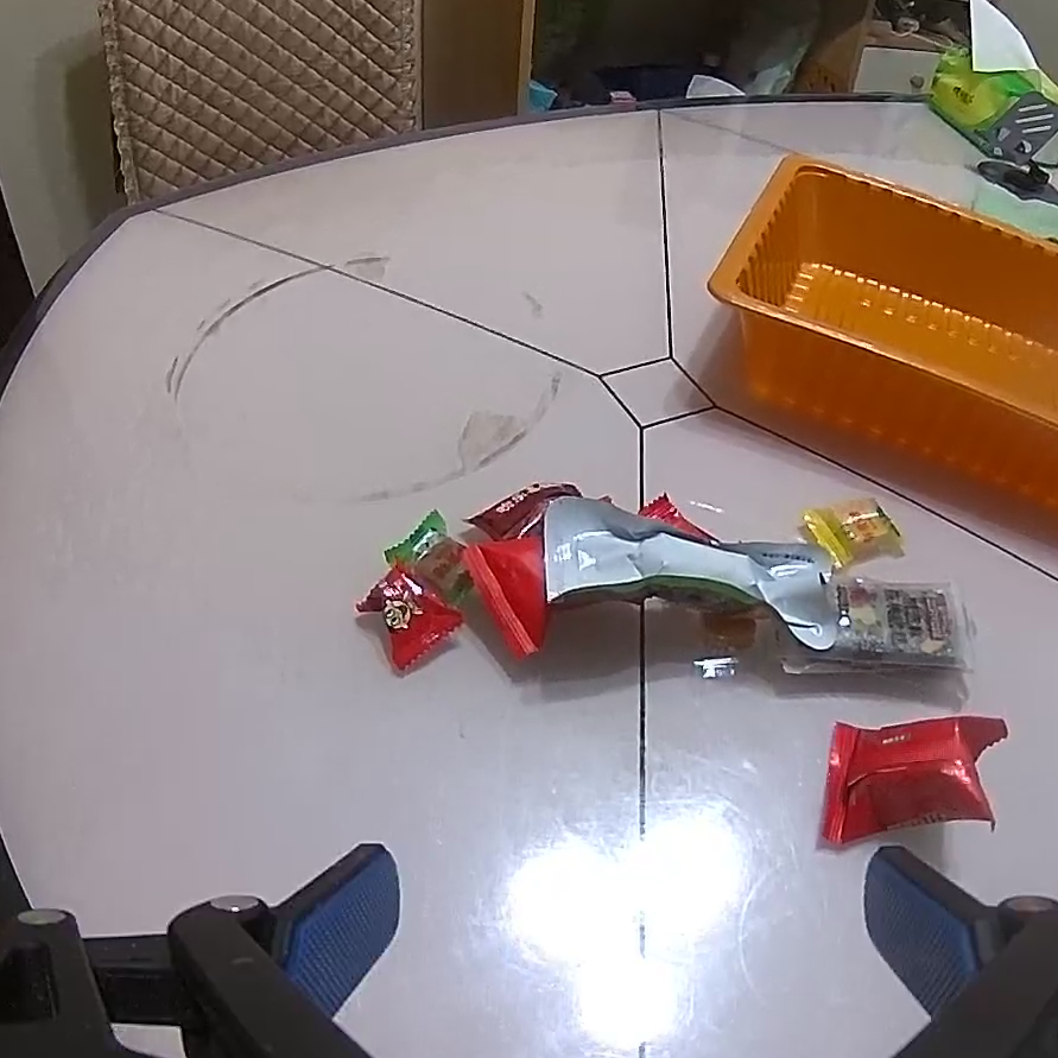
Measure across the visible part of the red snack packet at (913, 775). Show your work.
Real size ~ 3.7 cm
Edge pixels: (910, 723), (916, 825)
Size in pixels = sqrt((916 - 910)**2 + (825 - 723)**2) = 102 px
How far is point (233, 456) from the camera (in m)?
0.39
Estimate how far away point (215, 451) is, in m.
0.39
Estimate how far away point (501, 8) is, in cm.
94.1
